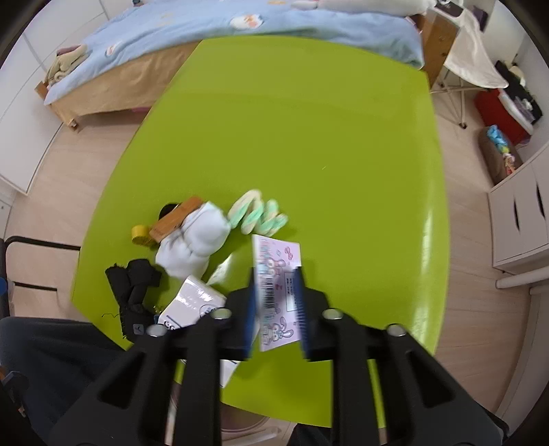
### how much behind the pink card at (276, 274) is pixel (231, 143)
I need it in cm.
Close to 9.7 centimetres.

### From the camera, how far is pixel (422, 295), in cm?
Roughly 16.4 centimetres.

### Need the farther of pixel (260, 94) and pixel (333, 151) from the camera.
pixel (260, 94)

### Give me the range from the camera to pixel (347, 148). I need it in cm.
Pixel (347, 148) sits about 21.6 centimetres away.

### Tell me the distance from the viewpoint to pixel (412, 202). I need it in cm.
Estimated at 19.4 centimetres.

### Pixel (375, 278) is how far from the camera, in cm?
The depth is 17.2 centimetres.

### how far is it pixel (422, 295) to the pink card at (276, 274)
I need it in cm.
That's roughly 15.6 centimetres.

